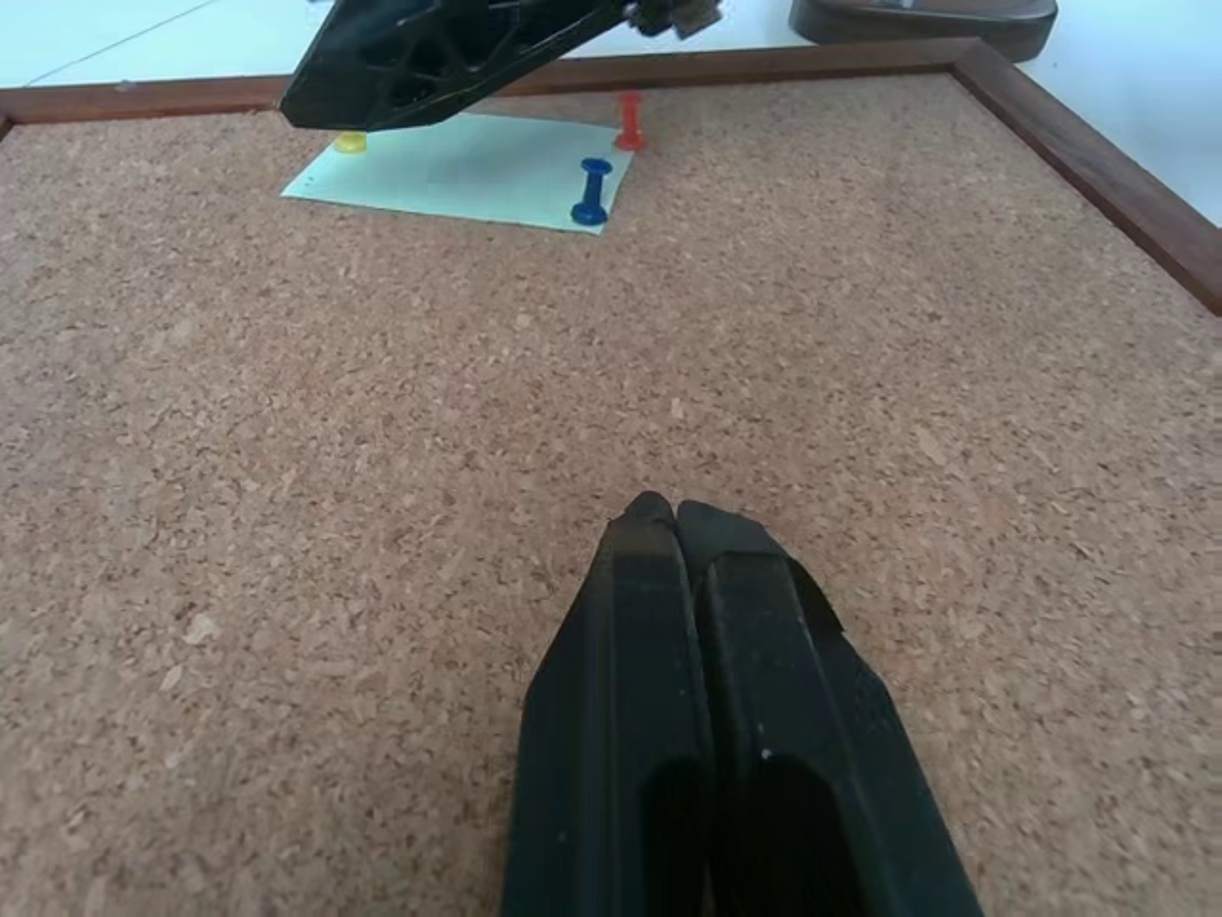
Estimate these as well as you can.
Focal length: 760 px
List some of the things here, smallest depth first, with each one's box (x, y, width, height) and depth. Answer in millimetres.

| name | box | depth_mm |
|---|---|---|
| cork board | [0, 76, 1220, 839] | 113 |
| dark brown object | [0, 38, 1222, 275] | 161 |
| blue push pin | [571, 159, 42, 66] | 164 |
| light green paper | [283, 115, 349, 118] | 182 |
| red push pin | [615, 92, 32, 59] | 187 |
| yellow push pin | [332, 132, 35, 21] | 189 |

